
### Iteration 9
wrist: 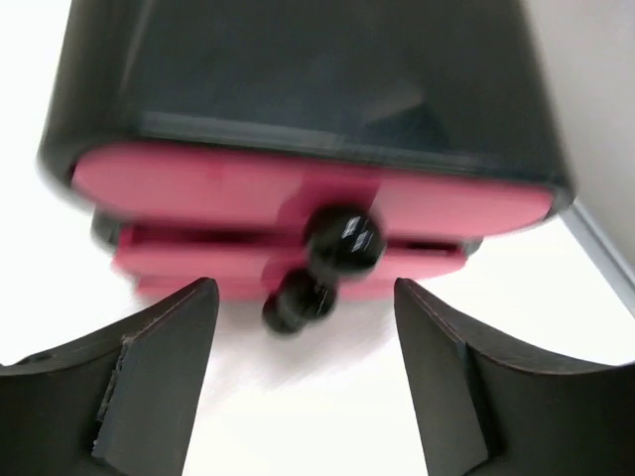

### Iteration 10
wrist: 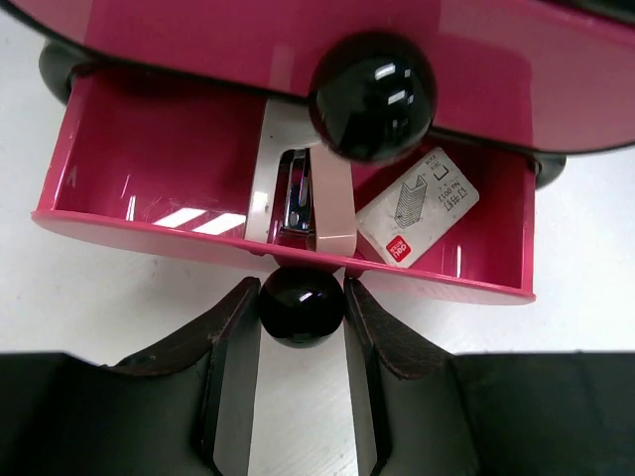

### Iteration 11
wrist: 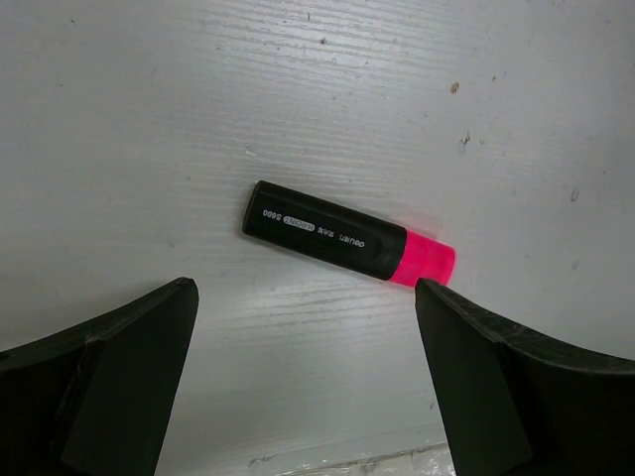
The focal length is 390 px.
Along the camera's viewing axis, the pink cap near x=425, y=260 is 7.4 inches out.
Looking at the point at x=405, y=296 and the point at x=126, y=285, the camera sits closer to the point at x=126, y=285.
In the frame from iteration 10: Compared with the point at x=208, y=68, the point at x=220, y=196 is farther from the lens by 1.4 inches.
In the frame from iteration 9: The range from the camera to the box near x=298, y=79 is 4.6 inches.
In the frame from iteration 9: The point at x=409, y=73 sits 5.1 inches from the camera.
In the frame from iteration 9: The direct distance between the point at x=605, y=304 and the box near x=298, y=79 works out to 14.9 inches.
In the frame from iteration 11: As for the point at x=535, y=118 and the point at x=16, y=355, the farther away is the point at x=535, y=118.
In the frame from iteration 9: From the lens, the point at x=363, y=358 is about 11.1 inches away.
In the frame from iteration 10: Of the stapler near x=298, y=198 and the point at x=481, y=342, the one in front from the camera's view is the stapler near x=298, y=198.
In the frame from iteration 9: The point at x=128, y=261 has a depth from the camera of 6.7 inches.
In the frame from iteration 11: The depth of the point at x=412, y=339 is 8.5 inches.
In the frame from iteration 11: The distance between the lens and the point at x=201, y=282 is 6.7 inches.
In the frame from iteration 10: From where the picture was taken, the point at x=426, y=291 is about 6.2 inches away.
